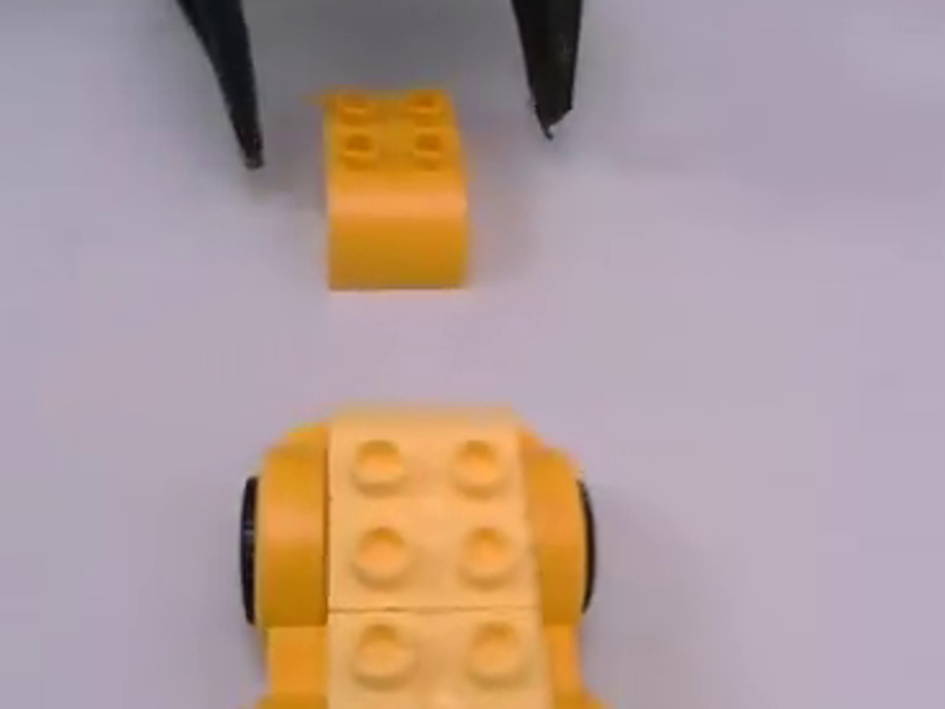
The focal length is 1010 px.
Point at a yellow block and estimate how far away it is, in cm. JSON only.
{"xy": [395, 183], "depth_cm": 22.7}
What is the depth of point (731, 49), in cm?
30.2
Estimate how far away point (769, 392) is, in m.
0.227
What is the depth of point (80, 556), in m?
0.194
